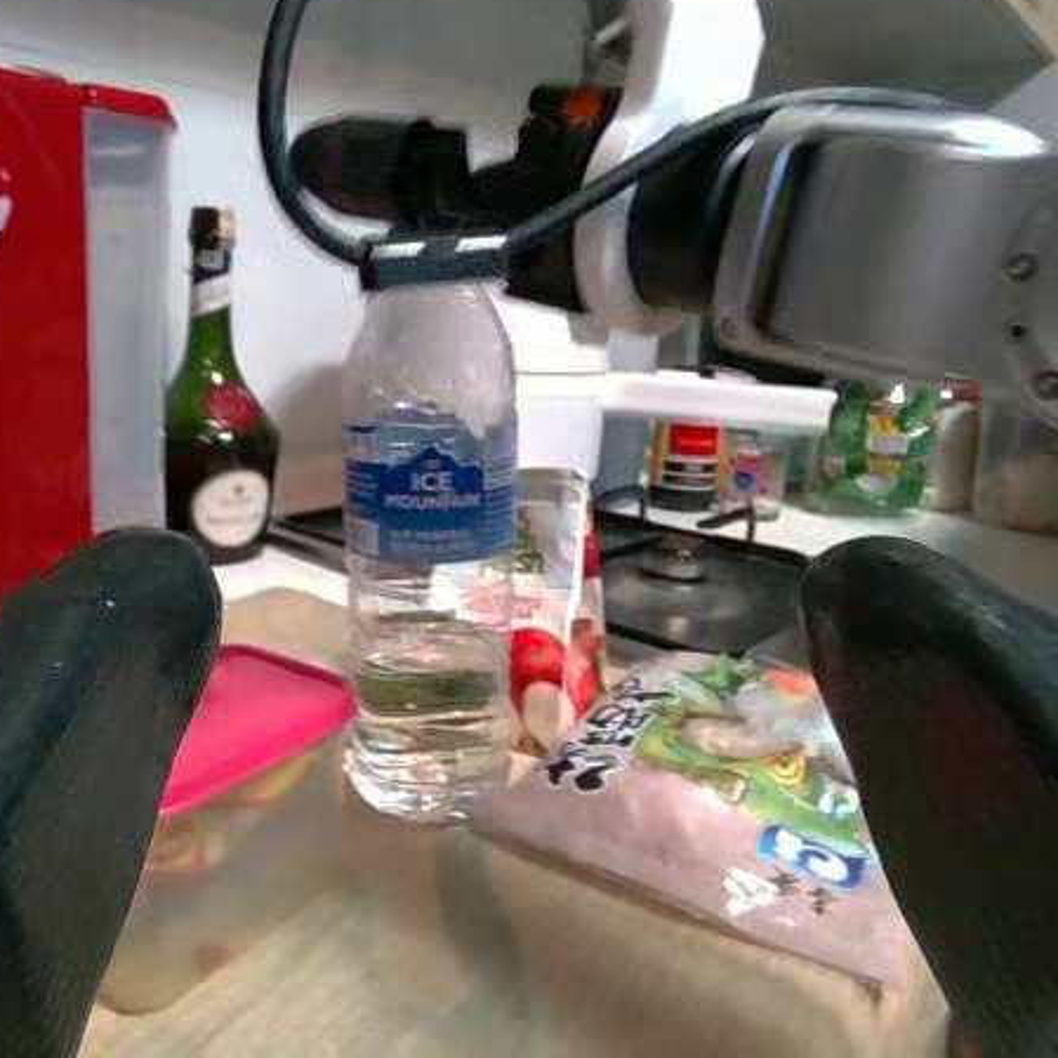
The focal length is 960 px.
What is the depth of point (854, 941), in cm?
27.7
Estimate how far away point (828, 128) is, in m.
0.202
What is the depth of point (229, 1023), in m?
0.239
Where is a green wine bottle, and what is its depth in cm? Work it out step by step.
Location: (217, 411)
Edge pixels: (222, 208), (222, 561)
Apparent size = 561 - 208 = 353 px
Real size ~ 23.4 cm
Depth = focal length * real size / apparent size = 960 * 23.4 / 353 = 63.6 cm
